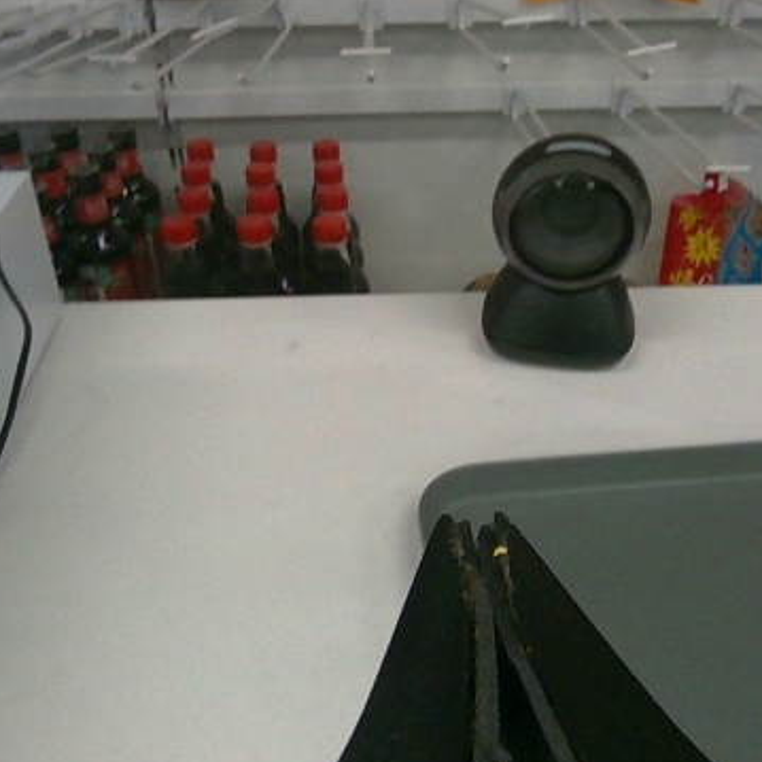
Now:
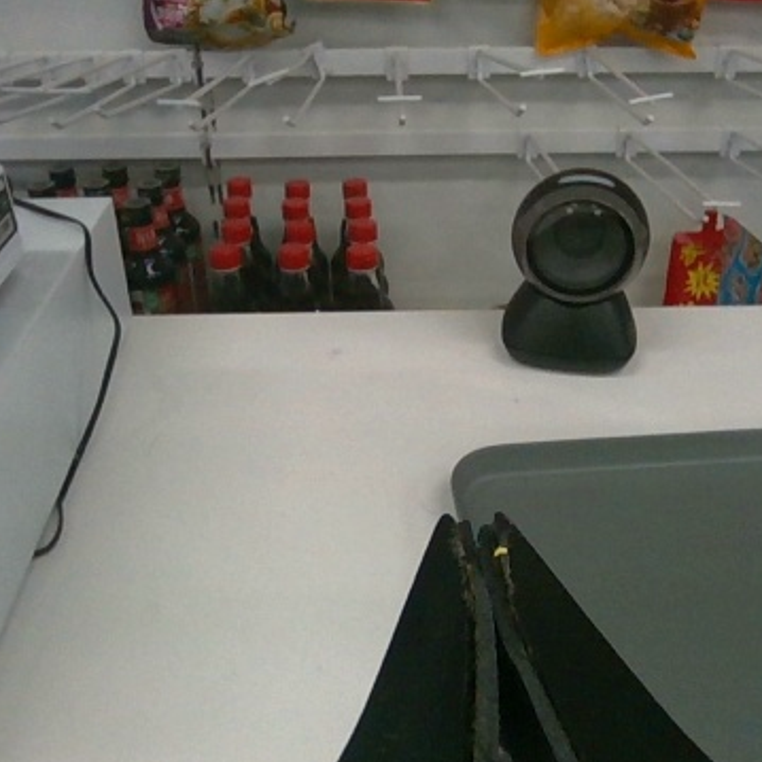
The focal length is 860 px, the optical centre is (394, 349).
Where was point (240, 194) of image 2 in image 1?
[201, 158]
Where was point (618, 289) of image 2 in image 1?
[615, 274]
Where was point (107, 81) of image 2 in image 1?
[45, 34]
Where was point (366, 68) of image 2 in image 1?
[335, 17]
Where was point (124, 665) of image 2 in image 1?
[21, 753]
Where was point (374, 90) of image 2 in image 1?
[343, 41]
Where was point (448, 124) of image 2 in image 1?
[428, 78]
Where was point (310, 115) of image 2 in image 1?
[275, 70]
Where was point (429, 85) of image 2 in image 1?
[406, 36]
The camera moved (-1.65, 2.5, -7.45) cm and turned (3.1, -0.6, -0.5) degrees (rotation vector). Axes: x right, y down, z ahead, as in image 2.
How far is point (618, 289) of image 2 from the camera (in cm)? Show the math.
In image 1: (615, 274)
Lens distortion: small
Without the rotation = (615, 274) rotated by (-3.1, 0.6, 0.5) degrees = (624, 323)
Parallax in y = 323 - 289 = 34 px
Pixels from centre = 323 - 349 = -26 px
Depth = (focal length × move down - pixels from centre × move ahead) / parallax = (860 × 2.5 - (-26) × (-7.45)) / 34 = (2150 - 193.7) / 34 = 1956.3 / 34 = 57.5 cm
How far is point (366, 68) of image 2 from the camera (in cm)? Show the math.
In image 1: (335, 17)
Lens distortion: small
Without the rotation = (335, 17) rotated by (-3.1, 0.6, 0.5) degrees = (348, 69)
Parallax in x = 348 - 366 = -18 px
Pixels from centre = 348 - 394 = -46 px
Depth = (focal length × move right - pixels from centre × move ahead) / parallax = (860 × (-1.65) - (-46) × (-7.45)) / (-18) = (-1419 - 342.7) / (-18) = -1761.7 / (-18) = 97.9 cm
